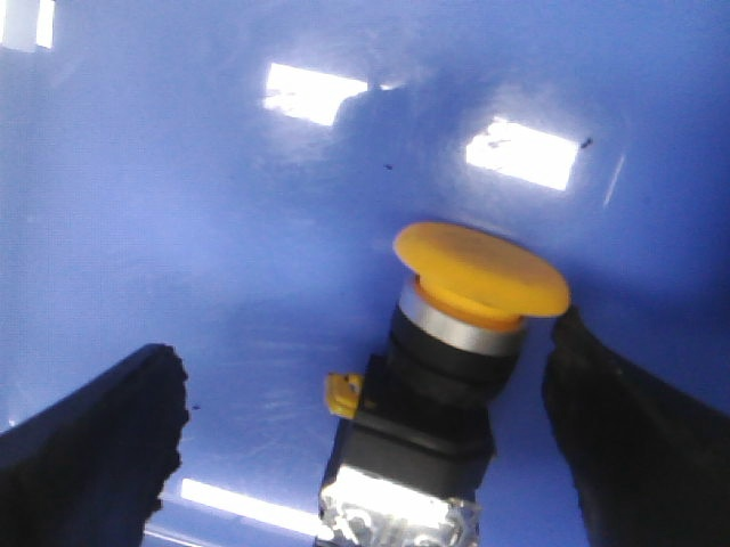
Is the separation between point (41, 286) and the camera under 30 cm?
Answer: Yep.
Is the separation between point (111, 425) and the camera under 6.6 cm?
Answer: Nope.
Is the separation between point (389, 239) and the camera under 20 cm?
Answer: Yep.
Is the separation between point (553, 419) and the camera under 5 cm?
Answer: Nope.
Is the separation between point (102, 107) and the camera under 6 cm?
Answer: Nope.
Is the separation between point (57, 19) and the camera under 8 cm?
Answer: Nope.
How far into the scene is point (467, 146), counting from the camera in cm? Tell me briefly.
Answer: The depth is 12.8 cm.
Q: distance between point (467, 146) and point (553, 419) in cm? Tell me briefly.
Answer: ~6.3 cm
